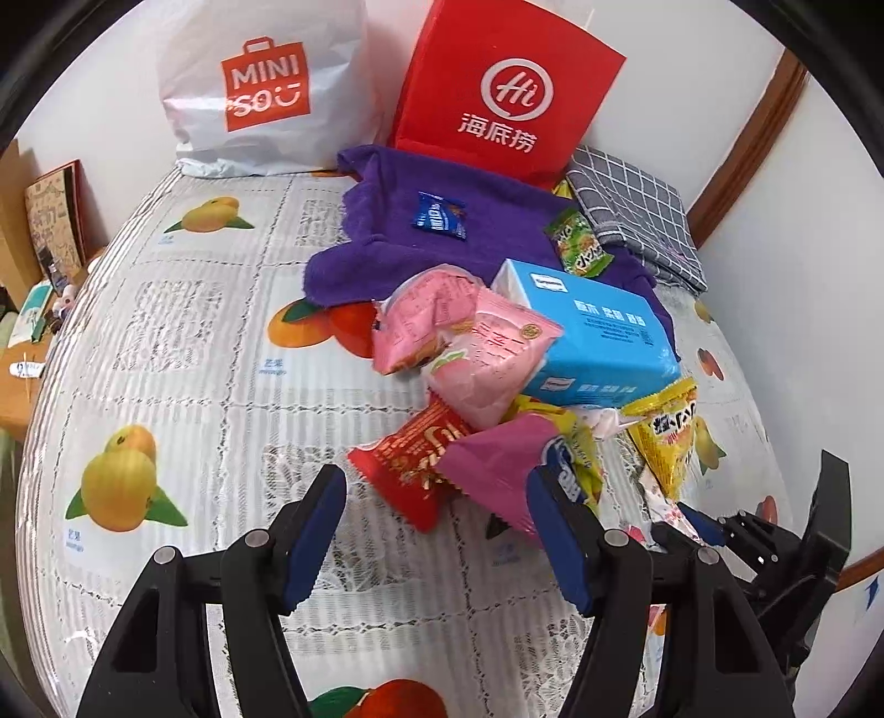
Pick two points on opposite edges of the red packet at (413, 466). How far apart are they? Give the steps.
True span ~ 5.9 cm
Edges: (383, 497), (461, 419)
Span in the image = sqrt((461 - 383)**2 + (497 - 419)**2) = 110 px
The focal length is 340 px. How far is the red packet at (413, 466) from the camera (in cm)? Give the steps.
Depth = focal length * true span / span in the image = 340 * 5.9 / 110 = 18.2 cm
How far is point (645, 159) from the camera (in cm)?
45.8
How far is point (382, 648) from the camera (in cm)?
12.5
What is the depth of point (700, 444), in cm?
27.6
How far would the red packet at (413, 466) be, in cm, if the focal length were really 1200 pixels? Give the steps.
Depth = focal length * true span / span in the image = 1200 * 5.9 / 110 = 64.4 cm
